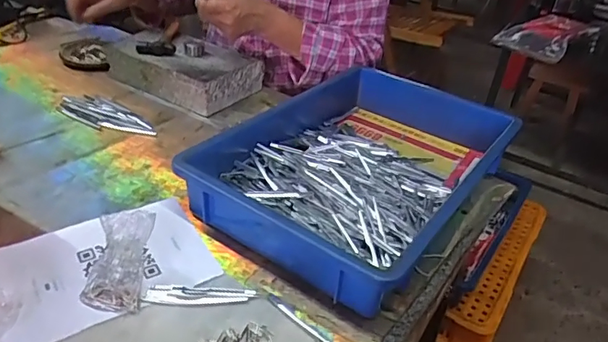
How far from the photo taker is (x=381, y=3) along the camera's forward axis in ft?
2.716

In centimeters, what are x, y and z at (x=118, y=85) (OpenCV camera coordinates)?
(-30.8, -14.1, 83.1)

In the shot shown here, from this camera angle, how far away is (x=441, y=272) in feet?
1.727

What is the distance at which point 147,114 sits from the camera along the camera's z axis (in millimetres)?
781

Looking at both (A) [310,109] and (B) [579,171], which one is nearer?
(A) [310,109]

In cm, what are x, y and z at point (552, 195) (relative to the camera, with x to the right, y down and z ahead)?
(72.4, 7.3, 145.9)

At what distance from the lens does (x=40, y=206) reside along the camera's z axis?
23.13 inches

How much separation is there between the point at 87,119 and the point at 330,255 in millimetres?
472

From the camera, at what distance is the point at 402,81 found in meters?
0.778

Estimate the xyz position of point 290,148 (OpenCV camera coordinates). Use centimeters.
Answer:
(-1.8, -2.9, 66.6)

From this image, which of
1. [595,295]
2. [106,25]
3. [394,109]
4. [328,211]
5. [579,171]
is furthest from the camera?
[579,171]

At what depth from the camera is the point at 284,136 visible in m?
0.704

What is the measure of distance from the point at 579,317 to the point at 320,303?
92.7 centimetres

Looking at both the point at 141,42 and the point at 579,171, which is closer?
the point at 141,42

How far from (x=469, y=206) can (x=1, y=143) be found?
663 millimetres

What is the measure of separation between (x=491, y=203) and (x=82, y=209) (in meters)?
0.512

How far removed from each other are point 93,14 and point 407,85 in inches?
22.03

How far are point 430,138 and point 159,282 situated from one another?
1.512 feet

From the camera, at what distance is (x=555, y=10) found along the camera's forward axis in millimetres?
1336

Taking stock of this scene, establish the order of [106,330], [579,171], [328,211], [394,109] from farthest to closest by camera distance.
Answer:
1. [579,171]
2. [394,109]
3. [328,211]
4. [106,330]

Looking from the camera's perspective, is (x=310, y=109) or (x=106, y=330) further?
(x=310, y=109)

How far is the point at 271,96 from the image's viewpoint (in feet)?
2.856

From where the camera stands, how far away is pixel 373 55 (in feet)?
2.864
